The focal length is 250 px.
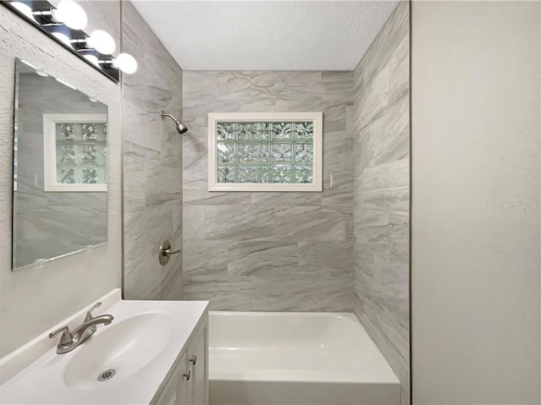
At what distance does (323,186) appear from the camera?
88.9 inches

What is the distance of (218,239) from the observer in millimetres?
2273

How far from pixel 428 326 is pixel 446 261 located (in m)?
0.36

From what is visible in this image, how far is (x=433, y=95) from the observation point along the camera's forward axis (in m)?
1.13

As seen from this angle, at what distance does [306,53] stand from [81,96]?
1.57 meters

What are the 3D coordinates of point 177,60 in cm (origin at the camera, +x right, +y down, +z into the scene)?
(-77, -118, 207)

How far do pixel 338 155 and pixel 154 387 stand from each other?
204 centimetres

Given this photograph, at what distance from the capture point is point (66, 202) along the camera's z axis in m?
1.00

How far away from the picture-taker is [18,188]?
793 millimetres

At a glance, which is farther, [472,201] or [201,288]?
[201,288]

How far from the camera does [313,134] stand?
7.40 ft

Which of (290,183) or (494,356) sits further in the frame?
(290,183)

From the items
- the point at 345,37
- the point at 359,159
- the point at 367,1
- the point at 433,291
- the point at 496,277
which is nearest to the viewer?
the point at 496,277

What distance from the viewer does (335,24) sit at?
5.31 feet

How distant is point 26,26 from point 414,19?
5.46 ft

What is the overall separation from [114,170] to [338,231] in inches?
69.3

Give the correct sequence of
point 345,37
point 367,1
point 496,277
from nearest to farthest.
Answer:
1. point 496,277
2. point 367,1
3. point 345,37

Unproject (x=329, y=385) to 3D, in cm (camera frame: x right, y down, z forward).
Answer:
(34, 104, 142)

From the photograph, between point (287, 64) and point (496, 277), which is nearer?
point (496, 277)

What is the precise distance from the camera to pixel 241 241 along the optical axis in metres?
2.27

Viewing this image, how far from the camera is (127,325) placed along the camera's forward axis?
112 cm

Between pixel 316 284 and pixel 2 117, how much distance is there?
2181 millimetres

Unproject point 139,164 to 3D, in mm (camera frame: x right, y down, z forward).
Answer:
(-808, -235, 1539)
